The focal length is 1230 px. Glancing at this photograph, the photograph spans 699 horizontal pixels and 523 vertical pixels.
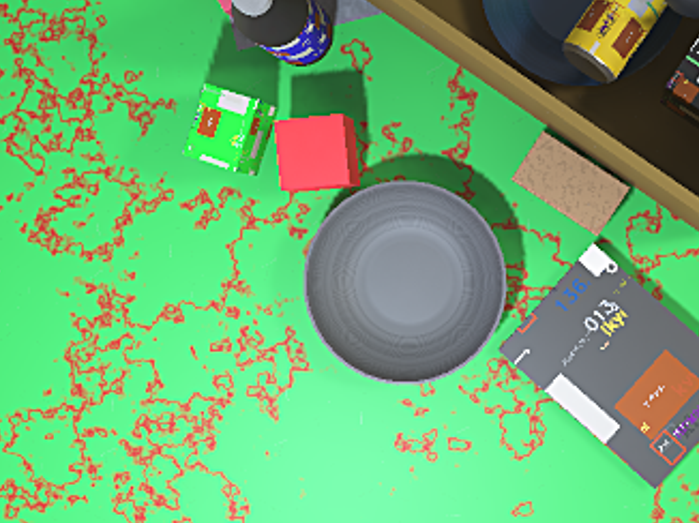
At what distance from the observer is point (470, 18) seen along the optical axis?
43.40 inches

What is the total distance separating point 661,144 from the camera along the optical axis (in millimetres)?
1077

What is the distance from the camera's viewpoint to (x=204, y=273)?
1.151m

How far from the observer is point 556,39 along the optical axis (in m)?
1.086

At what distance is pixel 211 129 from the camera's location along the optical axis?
1066 mm

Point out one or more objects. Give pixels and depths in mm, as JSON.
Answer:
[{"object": "cube", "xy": [316, 153], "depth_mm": 1071}, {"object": "box", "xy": [230, 129], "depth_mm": 1063}]

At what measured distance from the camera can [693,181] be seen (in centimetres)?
107.3

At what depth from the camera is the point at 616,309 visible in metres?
1.075
